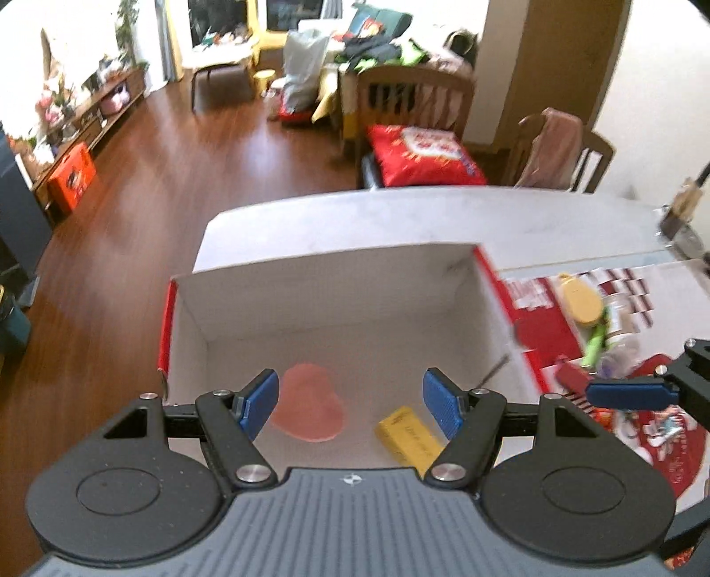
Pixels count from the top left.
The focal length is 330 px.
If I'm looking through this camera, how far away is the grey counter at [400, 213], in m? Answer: 0.49
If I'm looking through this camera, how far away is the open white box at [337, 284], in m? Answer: 0.32
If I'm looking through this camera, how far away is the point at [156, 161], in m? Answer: 1.97
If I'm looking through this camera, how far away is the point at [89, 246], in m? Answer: 1.45
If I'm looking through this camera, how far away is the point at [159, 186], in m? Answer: 1.77
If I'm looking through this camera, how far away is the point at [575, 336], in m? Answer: 0.37
